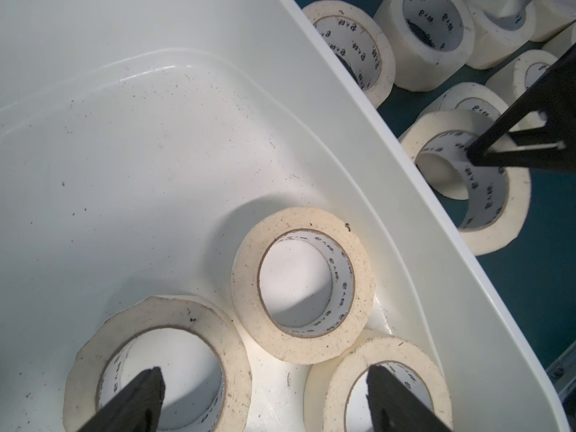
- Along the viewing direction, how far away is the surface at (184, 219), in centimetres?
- ~19.9 centimetres.
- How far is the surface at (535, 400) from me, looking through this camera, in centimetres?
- ~16.1 centimetres.
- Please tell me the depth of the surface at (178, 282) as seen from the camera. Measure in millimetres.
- ~189 millimetres.
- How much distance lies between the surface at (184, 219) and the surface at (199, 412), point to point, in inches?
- ~5.6 inches.
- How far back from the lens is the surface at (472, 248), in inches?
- ~7.8 inches.
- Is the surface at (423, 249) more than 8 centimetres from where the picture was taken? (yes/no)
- Yes.
